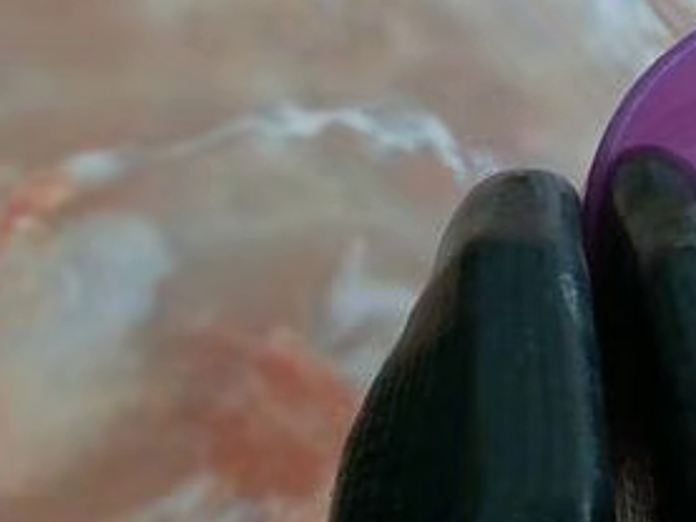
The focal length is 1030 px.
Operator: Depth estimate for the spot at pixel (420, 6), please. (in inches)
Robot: 13.7 in.
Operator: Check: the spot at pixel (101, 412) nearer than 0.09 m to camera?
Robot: No.
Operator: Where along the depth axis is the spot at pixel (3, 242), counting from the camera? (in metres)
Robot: 0.247 m.
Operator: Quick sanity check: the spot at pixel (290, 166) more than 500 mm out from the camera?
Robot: No.
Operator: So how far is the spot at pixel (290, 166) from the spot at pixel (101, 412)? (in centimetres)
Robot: 8.8 cm.
